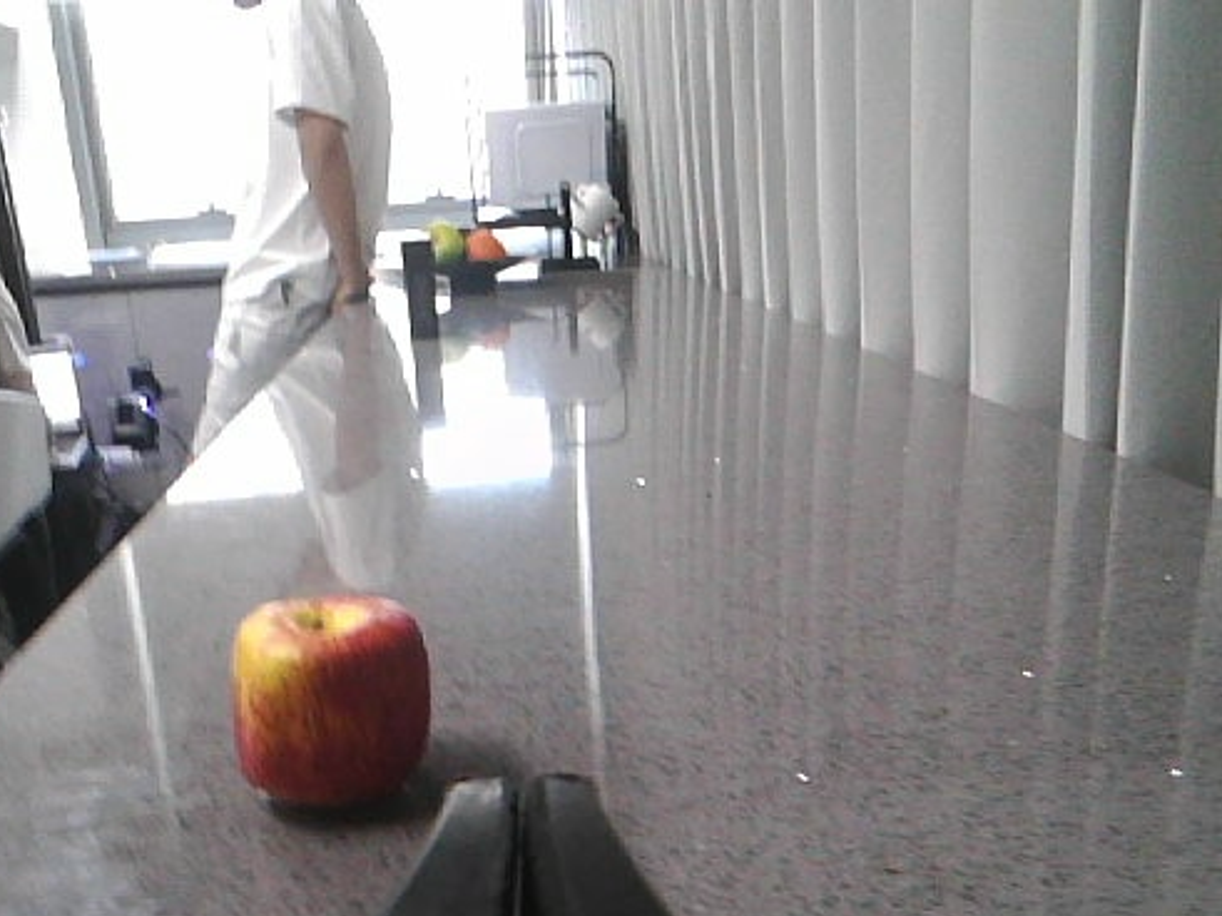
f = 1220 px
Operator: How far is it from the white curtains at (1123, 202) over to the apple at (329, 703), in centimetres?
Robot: About 69.7 cm.
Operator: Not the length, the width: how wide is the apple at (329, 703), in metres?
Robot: About 0.065 m.
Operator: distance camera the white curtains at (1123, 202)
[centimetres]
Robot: About 83.1 cm.
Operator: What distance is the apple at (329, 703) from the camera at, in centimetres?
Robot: About 40.2 cm.
